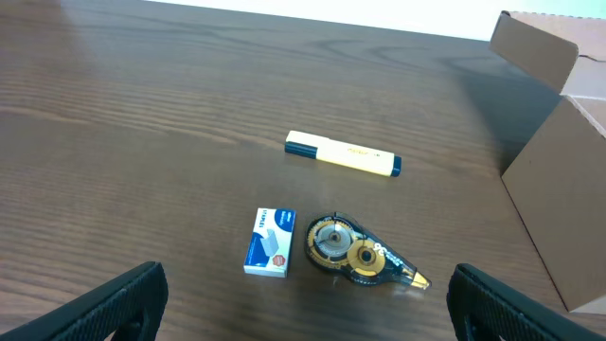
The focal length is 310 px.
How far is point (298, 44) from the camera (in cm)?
48.5
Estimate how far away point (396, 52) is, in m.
0.488
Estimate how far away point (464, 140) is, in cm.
35.0
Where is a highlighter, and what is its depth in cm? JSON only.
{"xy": [371, 160], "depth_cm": 30.1}
